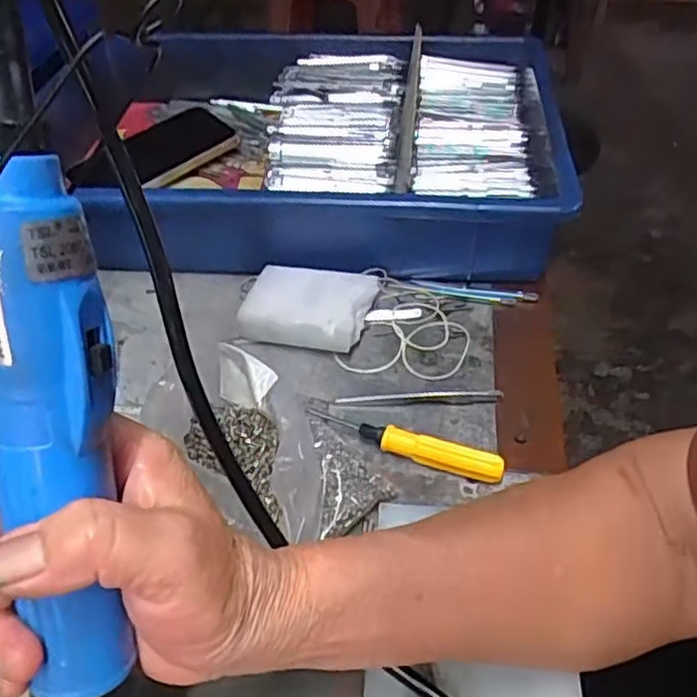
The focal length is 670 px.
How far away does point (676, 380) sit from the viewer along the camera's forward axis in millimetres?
1197

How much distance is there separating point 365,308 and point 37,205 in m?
0.299

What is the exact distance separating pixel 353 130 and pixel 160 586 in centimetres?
42.2

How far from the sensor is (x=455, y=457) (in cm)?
37.0

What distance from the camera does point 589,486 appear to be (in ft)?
0.942

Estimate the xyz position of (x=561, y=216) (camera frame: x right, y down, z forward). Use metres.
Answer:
(0.134, -0.083, 0.422)

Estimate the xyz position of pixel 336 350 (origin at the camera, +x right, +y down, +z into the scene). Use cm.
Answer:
(-0.8, 0.1, 43.3)

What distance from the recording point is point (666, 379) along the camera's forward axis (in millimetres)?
1197

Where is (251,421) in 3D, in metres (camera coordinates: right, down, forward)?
(-0.057, 0.043, 0.393)

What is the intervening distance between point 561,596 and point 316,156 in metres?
0.371

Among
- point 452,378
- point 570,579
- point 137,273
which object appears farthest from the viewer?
point 137,273

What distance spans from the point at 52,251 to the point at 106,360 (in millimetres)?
34

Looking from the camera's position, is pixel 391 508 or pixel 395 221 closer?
pixel 391 508

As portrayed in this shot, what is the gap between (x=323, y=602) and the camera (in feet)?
0.762

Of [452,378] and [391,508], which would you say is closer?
[391,508]

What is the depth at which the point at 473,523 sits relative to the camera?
0.897 feet

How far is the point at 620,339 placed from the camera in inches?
50.07

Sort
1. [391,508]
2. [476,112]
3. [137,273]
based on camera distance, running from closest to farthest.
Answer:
[391,508]
[137,273]
[476,112]

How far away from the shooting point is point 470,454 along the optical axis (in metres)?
0.368

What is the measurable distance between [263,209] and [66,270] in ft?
0.925

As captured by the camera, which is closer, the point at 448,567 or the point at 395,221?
the point at 448,567

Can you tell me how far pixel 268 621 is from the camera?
0.222 m

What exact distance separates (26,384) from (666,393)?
47.21 inches
